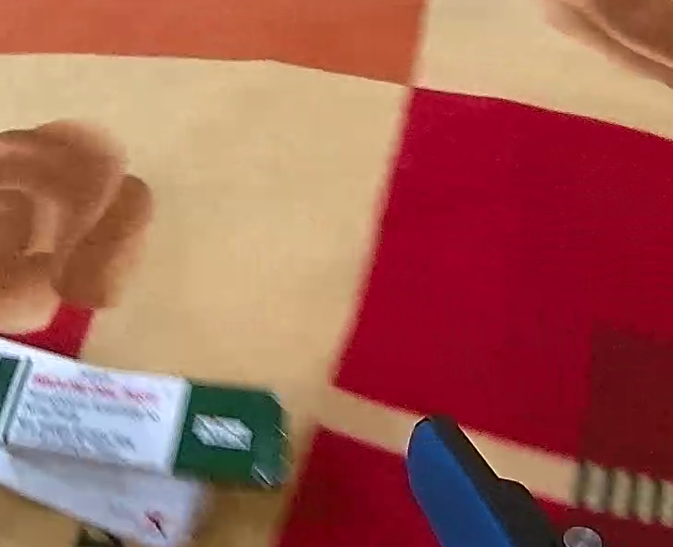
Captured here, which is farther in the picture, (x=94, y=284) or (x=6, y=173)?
(x=6, y=173)

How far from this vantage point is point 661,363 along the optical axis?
0.156 metres

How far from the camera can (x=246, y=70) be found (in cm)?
23.1

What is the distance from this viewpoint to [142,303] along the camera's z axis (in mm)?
180

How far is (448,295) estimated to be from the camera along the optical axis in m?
0.174

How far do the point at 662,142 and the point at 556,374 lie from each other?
107mm

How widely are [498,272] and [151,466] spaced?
0.117m

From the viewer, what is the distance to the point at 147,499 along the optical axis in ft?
0.426

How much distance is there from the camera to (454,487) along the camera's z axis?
0.326 ft

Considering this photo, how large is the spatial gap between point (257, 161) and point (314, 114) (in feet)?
0.100

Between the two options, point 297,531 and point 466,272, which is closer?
point 297,531

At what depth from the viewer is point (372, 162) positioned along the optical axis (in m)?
0.200

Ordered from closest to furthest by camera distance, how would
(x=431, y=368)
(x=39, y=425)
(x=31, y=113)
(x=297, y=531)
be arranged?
1. (x=39, y=425)
2. (x=297, y=531)
3. (x=431, y=368)
4. (x=31, y=113)

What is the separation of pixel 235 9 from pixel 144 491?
22.1cm

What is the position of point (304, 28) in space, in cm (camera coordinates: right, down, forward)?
(-1.0, -11.0, 24.1)

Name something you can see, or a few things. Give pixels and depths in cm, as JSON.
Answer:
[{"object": "flat white cardboard medicine box", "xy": [104, 496], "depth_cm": 13.0}, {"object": "smaller white-and-green carton", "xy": [139, 418], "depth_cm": 12.1}]

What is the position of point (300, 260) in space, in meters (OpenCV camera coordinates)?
(-0.012, -0.004, 0.183)

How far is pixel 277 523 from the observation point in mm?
144
